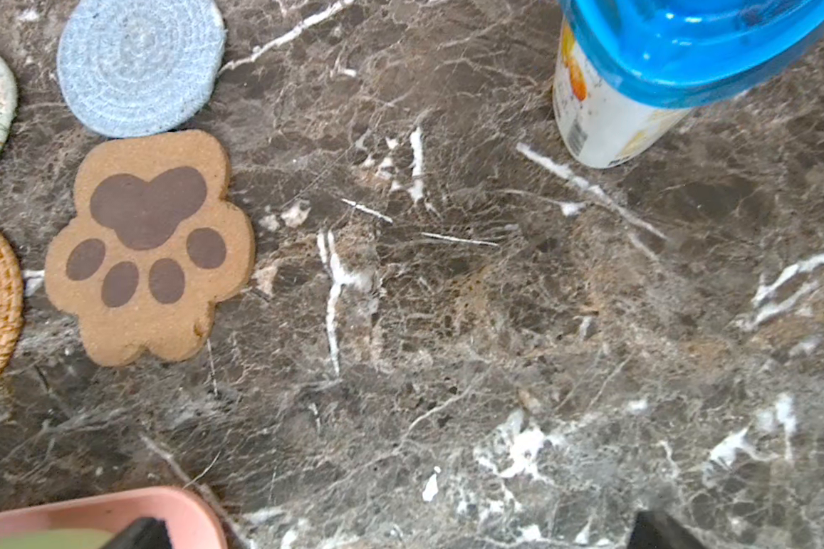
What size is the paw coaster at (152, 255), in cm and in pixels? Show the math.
Real span: about 11.8 cm
Edges: (132, 139), (161, 357)
Apparent span = sqrt((161 - 132)^2 + (357 - 139)^2) = 220 px
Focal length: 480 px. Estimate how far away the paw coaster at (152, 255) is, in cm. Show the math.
Depth = focal length * real span / apparent span = 480 * 11.8 / 220 = 25.7 cm
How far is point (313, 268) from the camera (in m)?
0.25
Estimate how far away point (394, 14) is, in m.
0.28
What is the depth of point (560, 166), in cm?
24.7
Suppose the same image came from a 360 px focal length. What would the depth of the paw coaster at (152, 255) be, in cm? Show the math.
Depth = focal length * real span / apparent span = 360 * 11.8 / 220 = 19.3 cm
